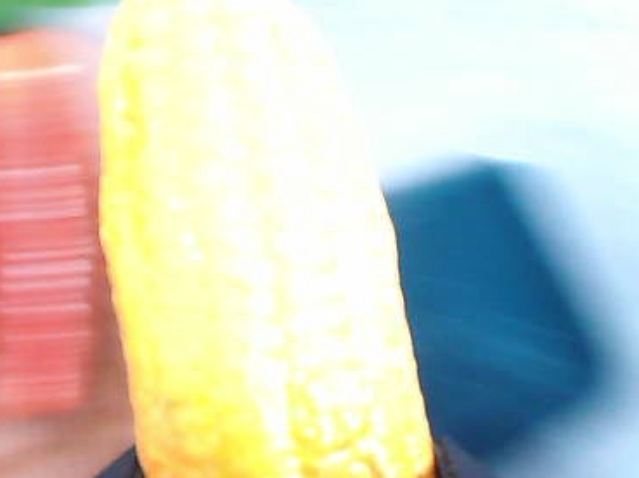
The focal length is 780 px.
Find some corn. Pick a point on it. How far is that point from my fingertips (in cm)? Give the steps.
Where the fingertips would meet: at (301, 463), depth ≈ 12.3 cm
Corn: at (257, 342), depth ≈ 9.2 cm
Forward = object depth − fingertip depth = 9.2 − 12.3 = -3.1 cm
Right of the fingertips ≈ -0.6 cm
Down from the fingertips ≈ -2.2 cm
Straight-line distance = √(forward² + right² + down²) = √((-3.1)² + (-0.6)² + (-2.2)²) = 3.8 cm
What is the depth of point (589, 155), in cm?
51.8
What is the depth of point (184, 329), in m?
0.094
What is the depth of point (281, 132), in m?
0.101
